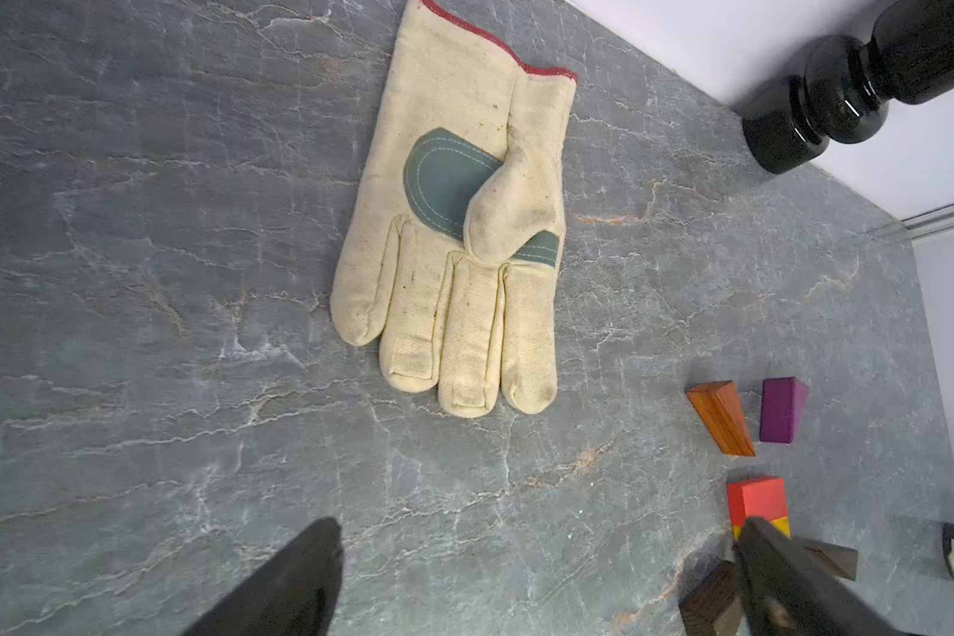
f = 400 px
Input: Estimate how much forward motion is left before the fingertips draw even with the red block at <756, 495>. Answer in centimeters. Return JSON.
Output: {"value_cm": 17.4}
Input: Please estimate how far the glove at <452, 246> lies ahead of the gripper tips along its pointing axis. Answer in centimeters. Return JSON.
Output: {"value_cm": 17.6}
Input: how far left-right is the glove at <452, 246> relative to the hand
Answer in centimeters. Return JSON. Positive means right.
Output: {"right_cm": -4.8}
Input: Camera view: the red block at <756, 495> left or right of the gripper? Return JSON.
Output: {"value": "right"}
